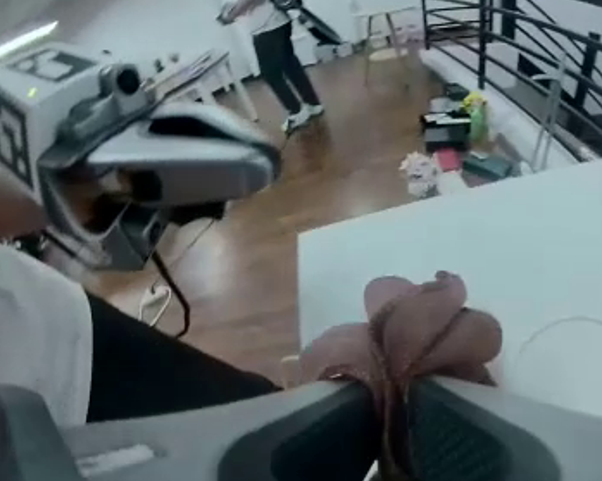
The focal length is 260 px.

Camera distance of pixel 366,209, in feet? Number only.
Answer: 4.7
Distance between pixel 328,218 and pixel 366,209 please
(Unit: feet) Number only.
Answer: 0.7
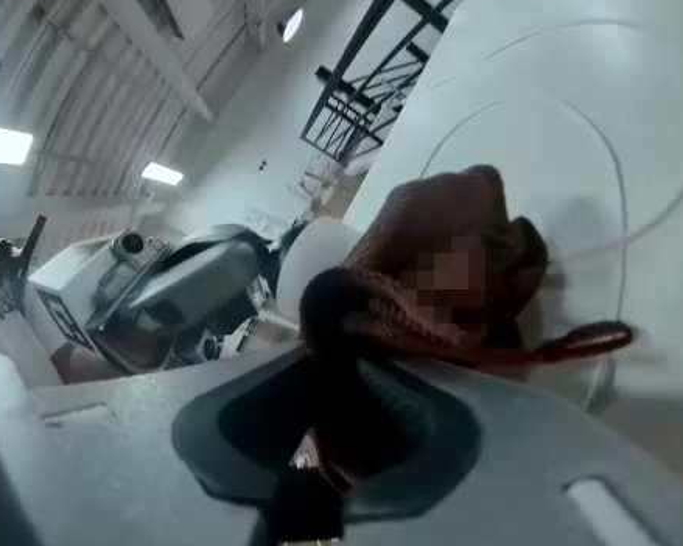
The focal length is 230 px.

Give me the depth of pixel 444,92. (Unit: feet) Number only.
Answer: 0.8
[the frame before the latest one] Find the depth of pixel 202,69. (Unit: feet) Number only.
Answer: 6.9
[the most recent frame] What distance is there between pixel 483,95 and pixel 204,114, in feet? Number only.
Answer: 15.2
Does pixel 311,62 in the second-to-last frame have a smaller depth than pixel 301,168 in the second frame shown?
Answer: Yep.
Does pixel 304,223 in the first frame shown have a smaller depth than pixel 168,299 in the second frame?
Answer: Nope.
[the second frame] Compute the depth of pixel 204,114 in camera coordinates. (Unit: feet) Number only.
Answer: 10.2
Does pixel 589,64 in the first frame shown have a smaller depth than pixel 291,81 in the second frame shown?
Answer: Yep.
